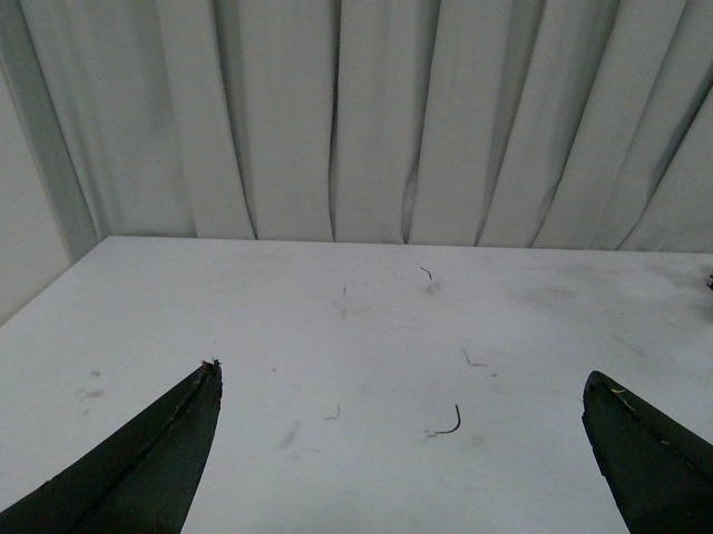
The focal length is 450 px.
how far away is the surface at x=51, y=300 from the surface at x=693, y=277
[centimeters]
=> Approximately 88.4 cm
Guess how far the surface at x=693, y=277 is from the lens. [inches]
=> Approximately 25.4 in
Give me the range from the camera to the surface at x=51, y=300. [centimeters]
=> Approximately 55.7 cm
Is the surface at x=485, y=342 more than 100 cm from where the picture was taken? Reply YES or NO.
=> NO
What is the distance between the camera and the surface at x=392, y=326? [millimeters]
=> Approximately 531 mm
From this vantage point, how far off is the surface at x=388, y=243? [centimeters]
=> Approximately 70.9 cm
